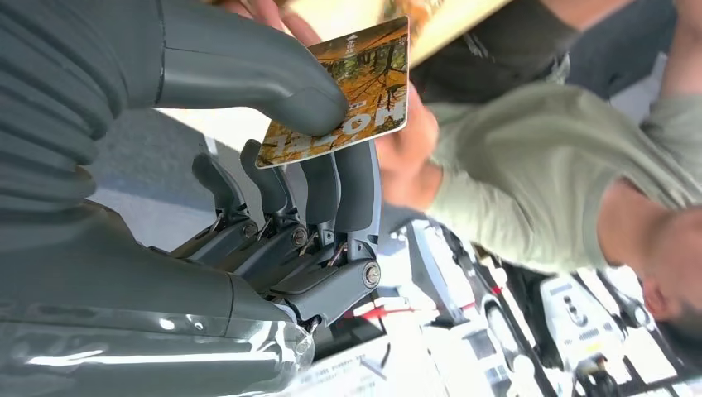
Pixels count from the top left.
Q: How far is the surface at (389, 227) beyond the surface at (537, 194) as seen from the camera?
Options: 119 cm | 546 cm | 55 cm | 255 cm
A: 255 cm
